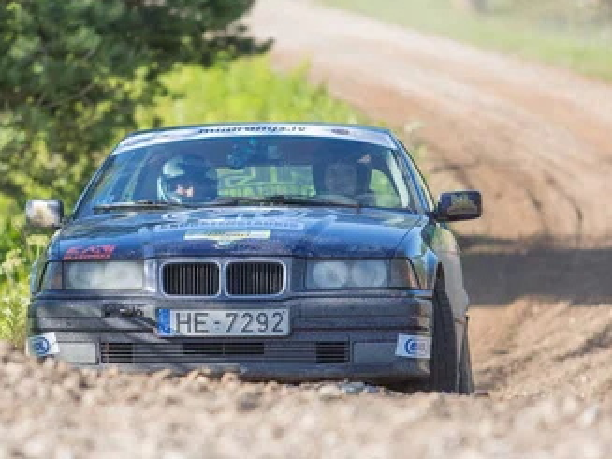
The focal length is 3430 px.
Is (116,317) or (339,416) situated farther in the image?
(116,317)

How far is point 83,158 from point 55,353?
15.0m

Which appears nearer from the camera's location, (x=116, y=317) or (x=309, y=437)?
(x=309, y=437)

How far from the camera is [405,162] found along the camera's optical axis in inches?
768

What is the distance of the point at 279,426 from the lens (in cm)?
1222

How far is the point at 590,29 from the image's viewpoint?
238 feet

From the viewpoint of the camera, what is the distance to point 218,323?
16.1 metres

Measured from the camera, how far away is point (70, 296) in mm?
16637

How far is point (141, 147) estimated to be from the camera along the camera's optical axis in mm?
19820

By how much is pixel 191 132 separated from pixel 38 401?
6.14 m

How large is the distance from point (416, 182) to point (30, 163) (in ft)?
36.9

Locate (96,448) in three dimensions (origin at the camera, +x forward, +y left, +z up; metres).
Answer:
(11.47, 0.70, -0.73)

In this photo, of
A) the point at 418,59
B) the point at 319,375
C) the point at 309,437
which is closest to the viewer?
the point at 309,437

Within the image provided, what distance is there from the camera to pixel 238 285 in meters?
16.3

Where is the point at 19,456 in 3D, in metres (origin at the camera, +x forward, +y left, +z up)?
(11.26, 0.94, -0.75)

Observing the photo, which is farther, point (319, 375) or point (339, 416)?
point (319, 375)

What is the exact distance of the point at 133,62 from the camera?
93.3ft

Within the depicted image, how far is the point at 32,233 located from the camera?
94.5 ft

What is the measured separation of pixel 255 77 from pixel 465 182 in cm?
1717

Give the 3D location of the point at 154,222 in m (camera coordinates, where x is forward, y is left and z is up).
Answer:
(17.41, 0.77, 0.04)

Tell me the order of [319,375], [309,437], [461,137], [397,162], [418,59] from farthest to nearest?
[418,59]
[461,137]
[397,162]
[319,375]
[309,437]

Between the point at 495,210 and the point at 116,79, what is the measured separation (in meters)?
8.73

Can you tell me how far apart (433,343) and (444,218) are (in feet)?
7.74
